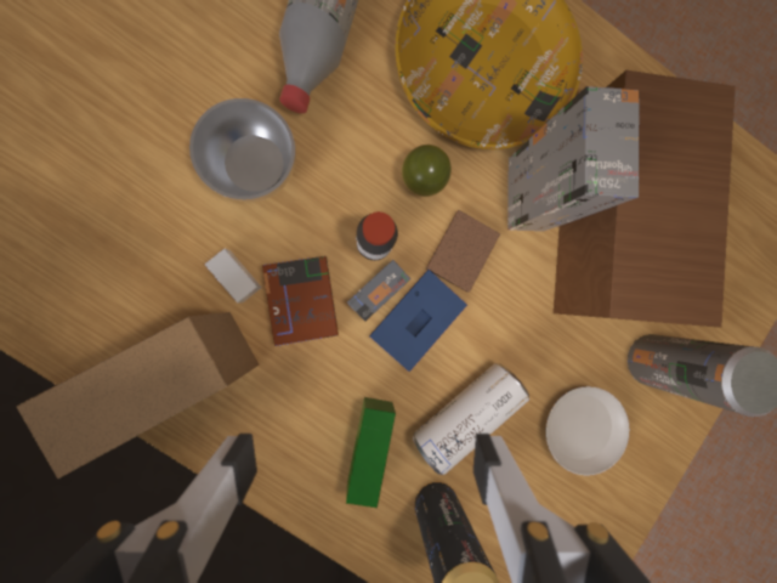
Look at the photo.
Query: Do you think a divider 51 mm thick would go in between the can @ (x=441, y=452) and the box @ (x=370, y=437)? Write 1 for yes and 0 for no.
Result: 0
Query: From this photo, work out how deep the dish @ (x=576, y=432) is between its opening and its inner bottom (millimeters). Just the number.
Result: 13
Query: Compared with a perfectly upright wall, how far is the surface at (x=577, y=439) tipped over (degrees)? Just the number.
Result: 90
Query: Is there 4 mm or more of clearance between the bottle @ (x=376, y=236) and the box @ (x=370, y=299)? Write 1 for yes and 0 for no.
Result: 1
